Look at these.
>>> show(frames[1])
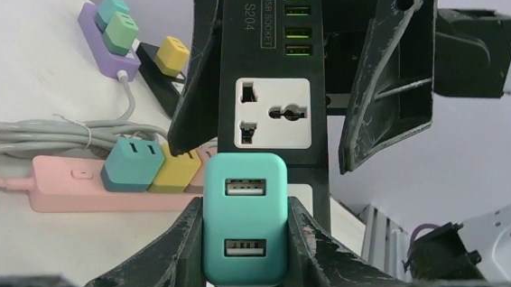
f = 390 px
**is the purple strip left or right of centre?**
left

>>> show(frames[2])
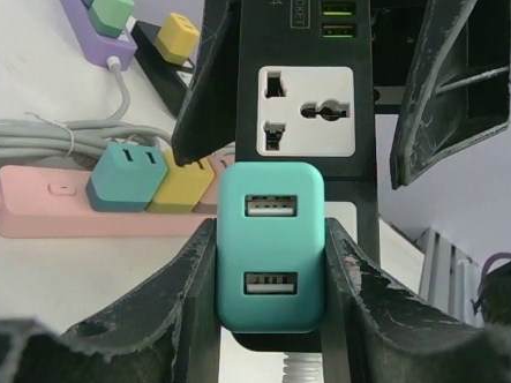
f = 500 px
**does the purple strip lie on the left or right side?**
left

